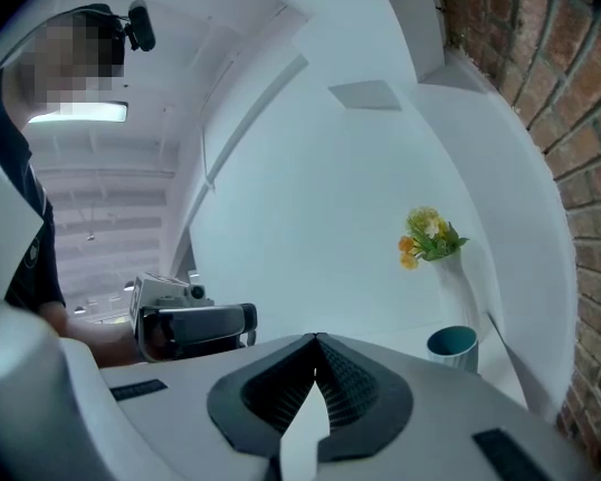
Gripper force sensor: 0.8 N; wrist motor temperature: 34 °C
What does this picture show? A wide-angle view from a gripper shows a white wall, a vase of flowers, a cup, some brickwork and a person at the left edge.
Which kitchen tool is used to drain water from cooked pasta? A colander.
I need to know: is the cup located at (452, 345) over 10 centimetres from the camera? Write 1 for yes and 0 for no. 1
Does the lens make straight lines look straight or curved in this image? The wide-angle lens makes straight lines look curved.
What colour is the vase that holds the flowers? The vase is white.
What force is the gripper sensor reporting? The gripper force sensor reports 0.8 N.
